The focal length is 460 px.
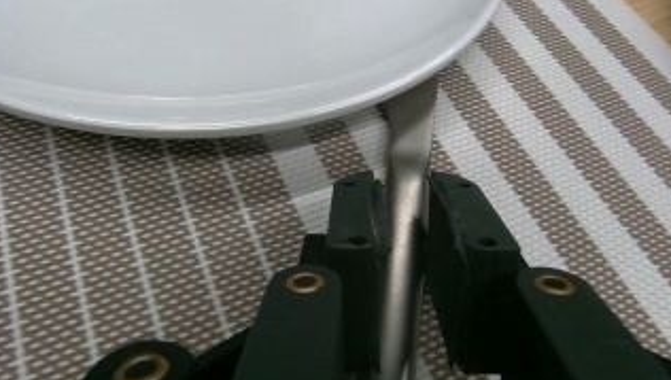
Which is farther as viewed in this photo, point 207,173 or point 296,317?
point 207,173

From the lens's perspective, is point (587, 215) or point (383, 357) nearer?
point (383, 357)

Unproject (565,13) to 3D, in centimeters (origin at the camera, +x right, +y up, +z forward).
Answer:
(8.6, 6.5, 16.6)

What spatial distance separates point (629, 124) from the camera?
141 mm

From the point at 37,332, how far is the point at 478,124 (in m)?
0.122

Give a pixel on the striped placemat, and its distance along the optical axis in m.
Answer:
[66,238], 0.109 m

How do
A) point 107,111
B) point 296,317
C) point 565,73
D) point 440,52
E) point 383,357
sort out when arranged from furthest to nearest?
point 565,73
point 440,52
point 107,111
point 383,357
point 296,317

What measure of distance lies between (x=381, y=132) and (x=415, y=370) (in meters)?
0.063

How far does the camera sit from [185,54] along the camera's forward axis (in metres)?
0.134

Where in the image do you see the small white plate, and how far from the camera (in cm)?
[194, 15], 14.3 cm

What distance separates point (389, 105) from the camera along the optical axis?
13.0cm

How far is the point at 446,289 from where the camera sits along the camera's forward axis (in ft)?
0.268

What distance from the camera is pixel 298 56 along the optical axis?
0.137 meters

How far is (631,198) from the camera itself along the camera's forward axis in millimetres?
127

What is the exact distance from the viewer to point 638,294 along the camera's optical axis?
0.113m

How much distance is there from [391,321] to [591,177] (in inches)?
3.21

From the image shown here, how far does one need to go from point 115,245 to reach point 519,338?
0.089m

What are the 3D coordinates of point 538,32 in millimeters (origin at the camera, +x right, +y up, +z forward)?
(72, 56, 159)

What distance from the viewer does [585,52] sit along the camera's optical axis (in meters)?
0.156
